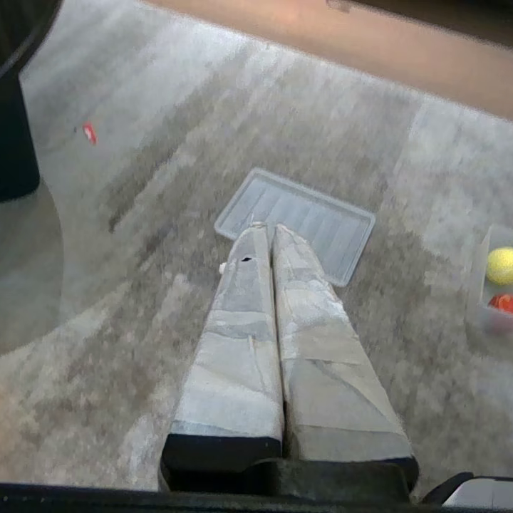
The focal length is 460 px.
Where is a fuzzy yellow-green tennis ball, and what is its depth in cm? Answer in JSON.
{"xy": [507, 264], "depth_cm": 79.8}
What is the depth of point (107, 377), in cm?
73.4
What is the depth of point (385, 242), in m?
0.884
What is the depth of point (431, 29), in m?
1.284
